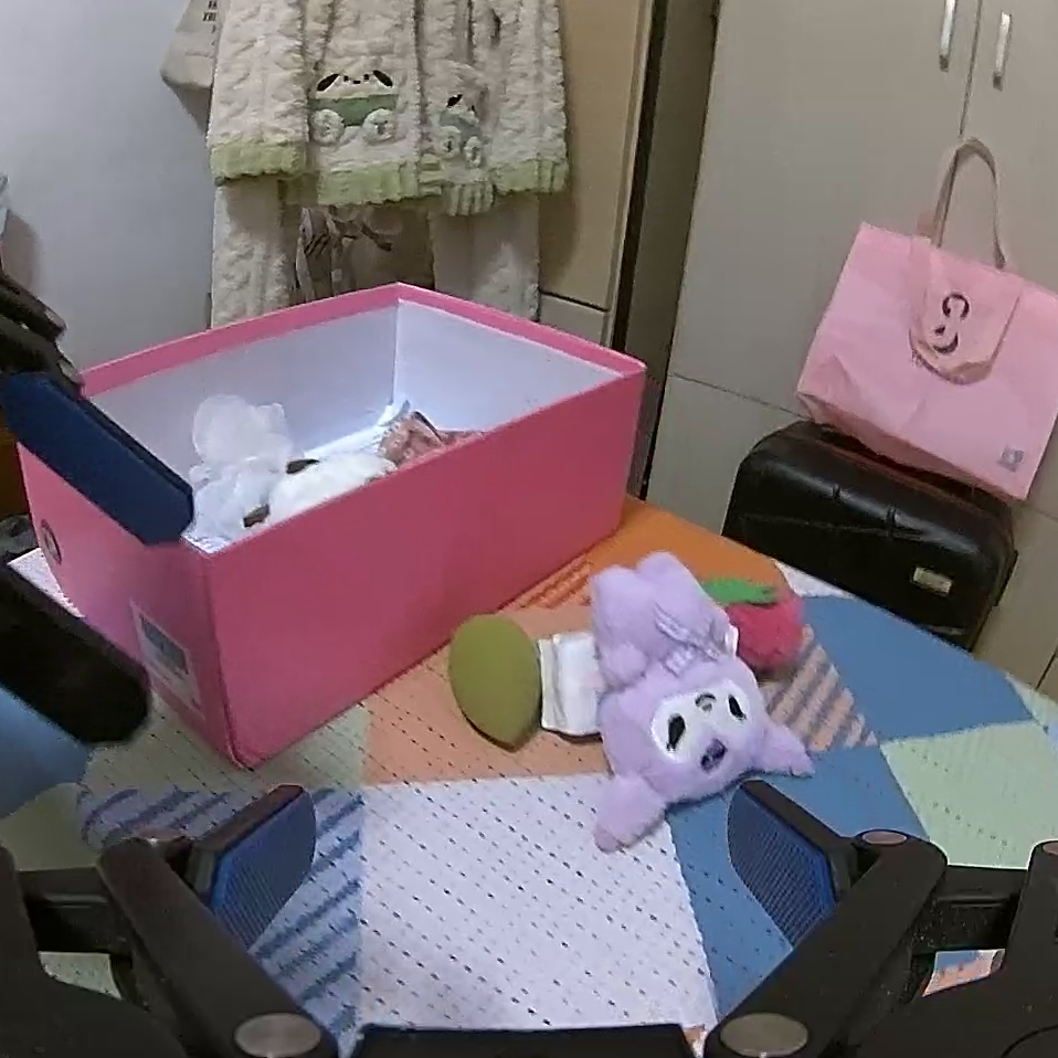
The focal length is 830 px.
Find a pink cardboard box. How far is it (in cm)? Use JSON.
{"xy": [271, 631], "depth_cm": 30.5}
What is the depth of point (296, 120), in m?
0.883
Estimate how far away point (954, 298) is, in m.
0.841
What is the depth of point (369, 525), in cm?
32.0
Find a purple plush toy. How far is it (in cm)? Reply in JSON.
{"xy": [683, 711], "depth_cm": 32.2}
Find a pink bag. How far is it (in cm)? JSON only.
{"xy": [940, 357], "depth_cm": 85.6}
